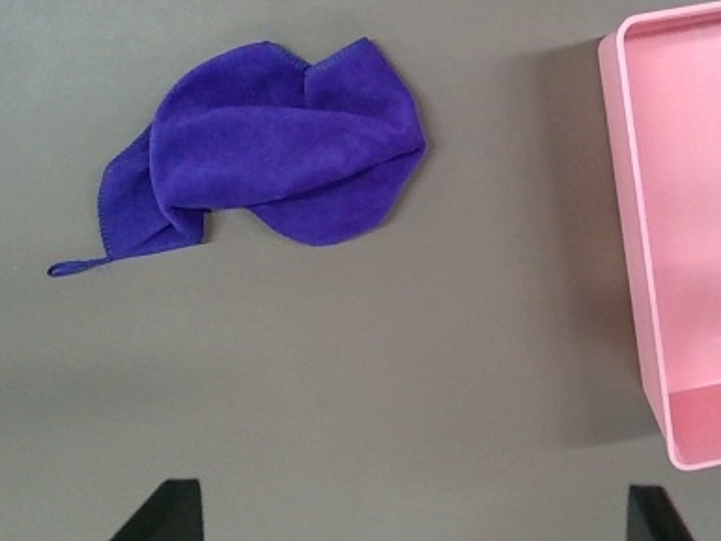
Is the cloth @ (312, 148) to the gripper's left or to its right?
Left
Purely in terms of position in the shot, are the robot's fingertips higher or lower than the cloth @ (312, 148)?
Lower
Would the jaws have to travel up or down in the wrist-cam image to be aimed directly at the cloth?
Up
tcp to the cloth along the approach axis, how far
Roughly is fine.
About 15 inches
